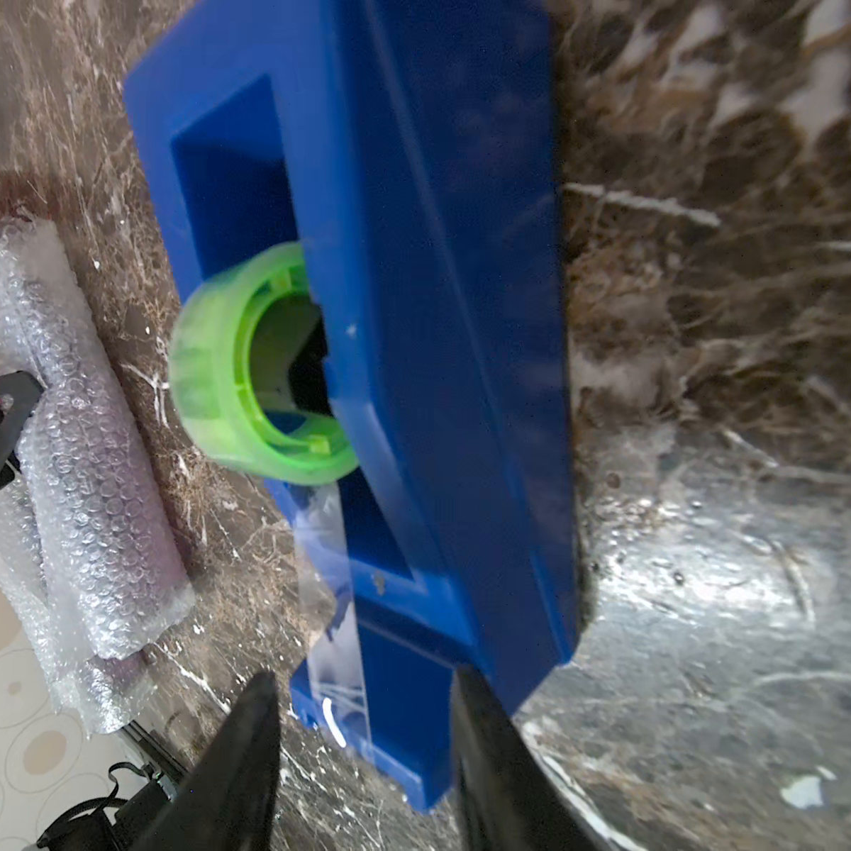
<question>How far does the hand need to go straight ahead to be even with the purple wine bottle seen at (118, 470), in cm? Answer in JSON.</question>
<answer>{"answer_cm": 19.3}</answer>
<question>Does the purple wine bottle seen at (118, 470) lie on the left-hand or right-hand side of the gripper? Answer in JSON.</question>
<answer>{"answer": "left"}</answer>
